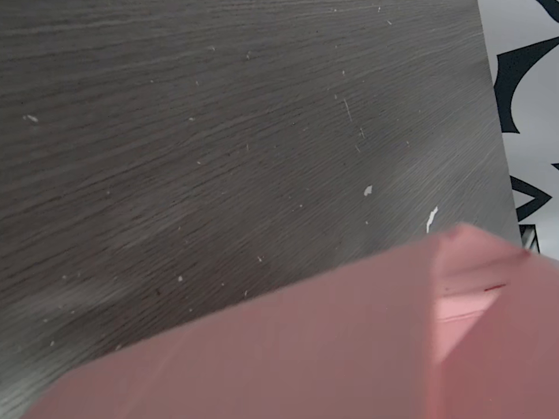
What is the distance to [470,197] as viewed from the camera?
469mm

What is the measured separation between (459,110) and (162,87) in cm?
39.6

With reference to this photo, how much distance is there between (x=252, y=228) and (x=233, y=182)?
25 millimetres

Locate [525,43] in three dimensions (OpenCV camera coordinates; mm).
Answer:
(339, -219, 580)

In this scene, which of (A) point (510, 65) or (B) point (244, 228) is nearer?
(B) point (244, 228)

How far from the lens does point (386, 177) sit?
12.55 inches

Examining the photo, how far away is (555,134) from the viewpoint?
0.598 meters

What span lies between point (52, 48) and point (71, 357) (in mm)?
104

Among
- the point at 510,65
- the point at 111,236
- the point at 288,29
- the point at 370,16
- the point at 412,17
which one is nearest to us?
the point at 111,236

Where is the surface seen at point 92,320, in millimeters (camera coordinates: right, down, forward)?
(-70, 38, 137)

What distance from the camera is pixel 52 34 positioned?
0.428 feet

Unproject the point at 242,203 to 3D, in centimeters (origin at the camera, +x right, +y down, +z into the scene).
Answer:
(-2.0, -0.3, 19.8)

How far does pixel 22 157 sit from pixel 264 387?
0.108 meters

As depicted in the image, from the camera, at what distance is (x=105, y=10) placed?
146 mm

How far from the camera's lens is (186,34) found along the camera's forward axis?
17.6 centimetres

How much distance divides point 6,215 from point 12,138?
2.4cm

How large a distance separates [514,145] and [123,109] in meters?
0.637

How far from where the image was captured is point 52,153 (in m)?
0.129

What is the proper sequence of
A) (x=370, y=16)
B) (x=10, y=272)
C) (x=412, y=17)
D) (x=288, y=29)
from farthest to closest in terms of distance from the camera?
1. (x=412, y=17)
2. (x=370, y=16)
3. (x=288, y=29)
4. (x=10, y=272)

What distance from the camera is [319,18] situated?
26.1cm

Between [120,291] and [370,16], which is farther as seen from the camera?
[370,16]

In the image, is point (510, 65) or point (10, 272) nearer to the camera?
point (10, 272)

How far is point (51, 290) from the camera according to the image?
0.127 m
